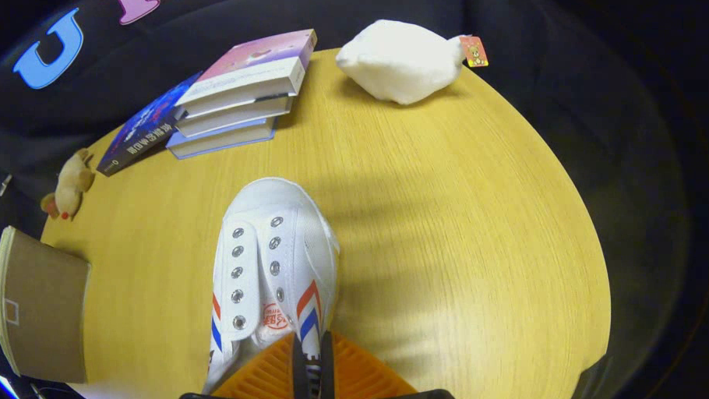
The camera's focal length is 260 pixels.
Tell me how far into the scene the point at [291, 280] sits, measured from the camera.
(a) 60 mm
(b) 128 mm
(b) 128 mm
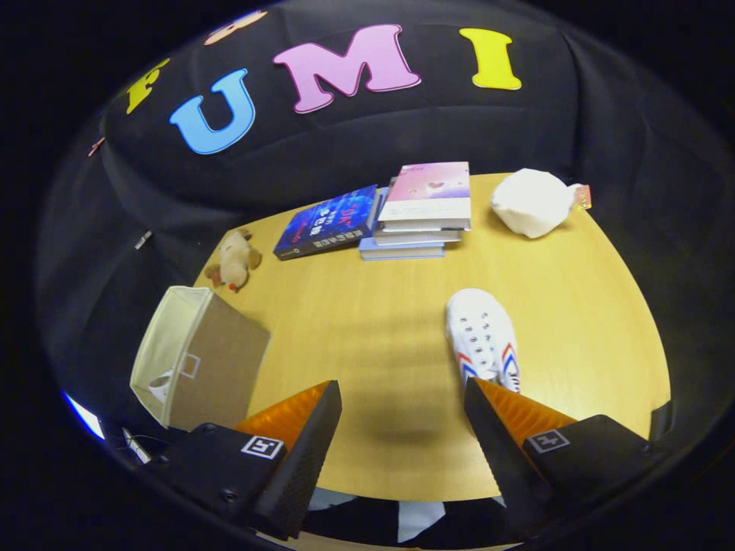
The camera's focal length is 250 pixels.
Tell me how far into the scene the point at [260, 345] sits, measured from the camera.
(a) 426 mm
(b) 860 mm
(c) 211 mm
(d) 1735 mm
(a) 426 mm
